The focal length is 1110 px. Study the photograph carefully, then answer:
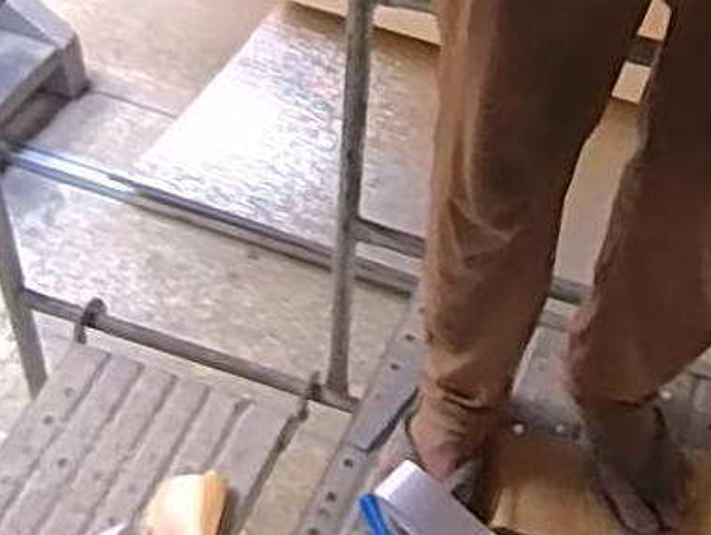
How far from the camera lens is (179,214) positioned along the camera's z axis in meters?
2.606

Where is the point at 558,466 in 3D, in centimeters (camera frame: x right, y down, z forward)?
(22.7, 22.3, 123.1)

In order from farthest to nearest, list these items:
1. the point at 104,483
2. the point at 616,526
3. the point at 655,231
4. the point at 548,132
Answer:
the point at 104,483 → the point at 616,526 → the point at 655,231 → the point at 548,132

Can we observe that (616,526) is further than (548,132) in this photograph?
Yes

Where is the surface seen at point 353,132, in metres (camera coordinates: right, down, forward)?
(-0.002, -0.160, 1.331)

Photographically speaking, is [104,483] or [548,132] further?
[104,483]

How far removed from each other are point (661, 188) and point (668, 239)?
0.046 meters

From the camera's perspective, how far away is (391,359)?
4.400 ft

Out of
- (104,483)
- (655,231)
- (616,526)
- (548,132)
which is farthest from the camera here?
(104,483)

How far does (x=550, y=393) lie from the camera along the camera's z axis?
4.357 ft

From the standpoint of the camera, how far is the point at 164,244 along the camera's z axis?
2585 mm

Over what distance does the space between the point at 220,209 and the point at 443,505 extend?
1.512 metres

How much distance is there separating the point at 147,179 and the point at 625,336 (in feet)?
5.647

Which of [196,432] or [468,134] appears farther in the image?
[196,432]

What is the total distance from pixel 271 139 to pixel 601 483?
1.806 metres

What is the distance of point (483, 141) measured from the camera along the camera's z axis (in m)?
0.808

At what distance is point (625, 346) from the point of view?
3.632ft

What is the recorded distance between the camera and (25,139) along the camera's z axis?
2.777 meters

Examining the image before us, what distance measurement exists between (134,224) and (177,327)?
12.28 inches

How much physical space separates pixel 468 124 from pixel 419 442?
47.9 centimetres

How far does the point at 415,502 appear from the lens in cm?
116.0

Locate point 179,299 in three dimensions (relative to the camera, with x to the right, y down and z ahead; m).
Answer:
(-0.396, 0.073, 2.494)

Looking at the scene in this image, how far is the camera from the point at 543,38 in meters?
0.736
